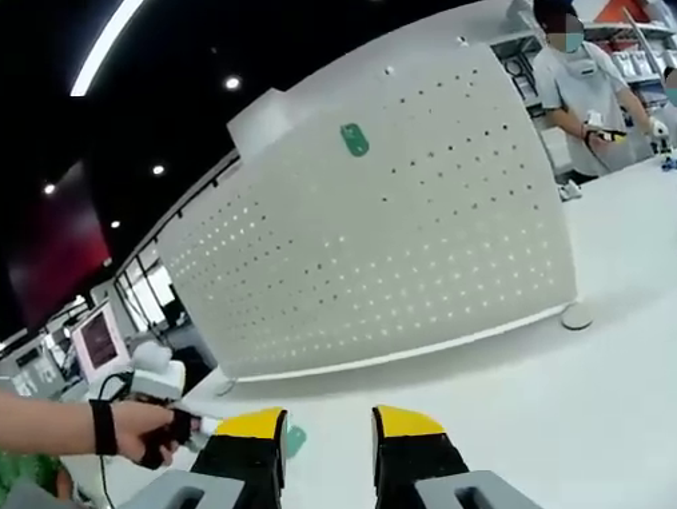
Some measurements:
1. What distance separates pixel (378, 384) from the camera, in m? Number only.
0.37
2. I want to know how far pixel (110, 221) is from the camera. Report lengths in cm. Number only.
355
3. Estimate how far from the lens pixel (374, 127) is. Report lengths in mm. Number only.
330
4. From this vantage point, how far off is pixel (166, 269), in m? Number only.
0.56
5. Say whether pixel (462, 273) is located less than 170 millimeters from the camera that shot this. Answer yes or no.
No
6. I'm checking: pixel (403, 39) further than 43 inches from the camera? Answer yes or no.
Yes
